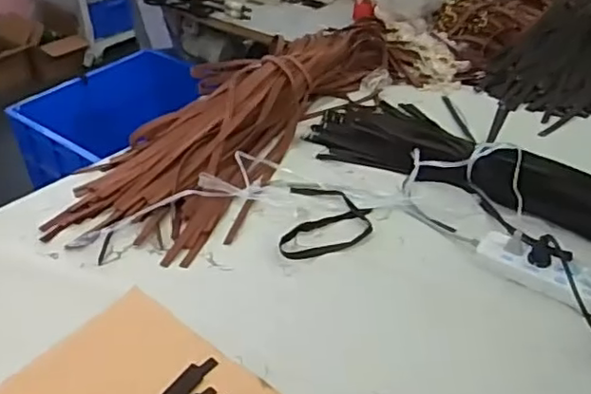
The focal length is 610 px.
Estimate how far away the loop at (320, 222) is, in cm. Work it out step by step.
Opposite edges: (285, 233), (371, 233)
True span: about 15.3 cm
Span in the image = 371 - 285 = 86 px
Distance = focal length * true span / span in the image = 610 * 15.3 / 86 = 108.5 cm
